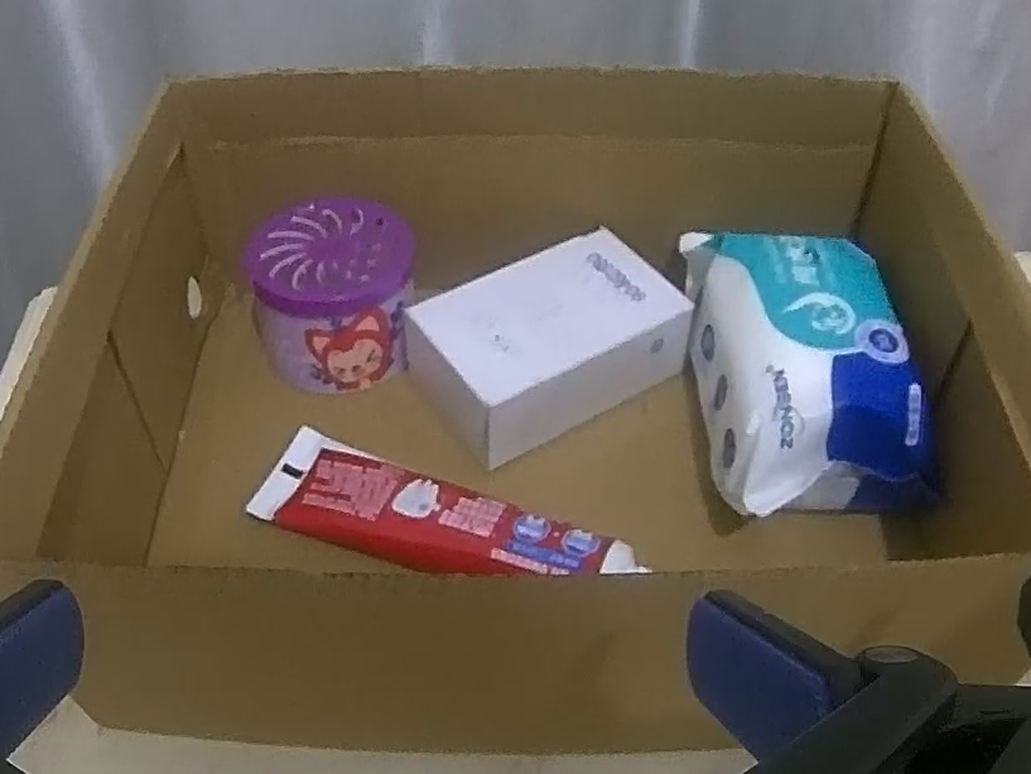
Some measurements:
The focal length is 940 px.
The breadth of the purple-lidded jar is about 0.059 m.
A ruler laid along the white carton would read about 0.106 m.
The white carton measures 0.069 m across.
